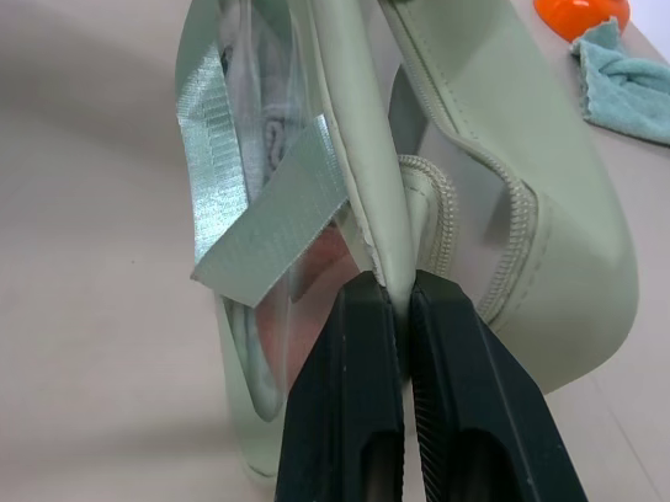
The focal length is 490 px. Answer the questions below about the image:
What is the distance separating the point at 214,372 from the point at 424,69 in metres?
0.157

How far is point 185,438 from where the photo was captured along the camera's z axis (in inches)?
7.72

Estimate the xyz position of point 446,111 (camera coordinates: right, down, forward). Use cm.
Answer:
(2.6, -3.3, 11.3)

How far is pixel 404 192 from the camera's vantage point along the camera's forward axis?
0.093 m

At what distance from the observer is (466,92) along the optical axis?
0.384ft

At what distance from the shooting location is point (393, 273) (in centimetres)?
8.5

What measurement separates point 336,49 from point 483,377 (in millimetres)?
70

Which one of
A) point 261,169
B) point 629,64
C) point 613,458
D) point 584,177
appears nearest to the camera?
point 584,177

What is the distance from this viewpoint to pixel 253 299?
159 mm

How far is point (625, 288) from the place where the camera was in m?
0.107

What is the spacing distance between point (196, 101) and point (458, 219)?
0.483ft

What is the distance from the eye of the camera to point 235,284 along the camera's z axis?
16.0cm

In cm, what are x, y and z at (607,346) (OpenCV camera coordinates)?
(6.6, 2.3, 11.6)

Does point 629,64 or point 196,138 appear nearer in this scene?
point 196,138

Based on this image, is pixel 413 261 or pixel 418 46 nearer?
pixel 413 261

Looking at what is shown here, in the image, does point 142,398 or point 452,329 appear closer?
point 452,329

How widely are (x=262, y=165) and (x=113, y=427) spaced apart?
0.385 feet

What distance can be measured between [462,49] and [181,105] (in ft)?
0.433

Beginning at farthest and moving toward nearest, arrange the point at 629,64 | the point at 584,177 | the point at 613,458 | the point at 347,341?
1. the point at 629,64
2. the point at 613,458
3. the point at 584,177
4. the point at 347,341

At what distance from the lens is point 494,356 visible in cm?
7.0

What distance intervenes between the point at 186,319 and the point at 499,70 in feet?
0.554

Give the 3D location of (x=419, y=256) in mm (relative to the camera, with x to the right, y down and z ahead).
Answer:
(17, 1, 96)

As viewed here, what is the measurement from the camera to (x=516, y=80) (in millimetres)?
121
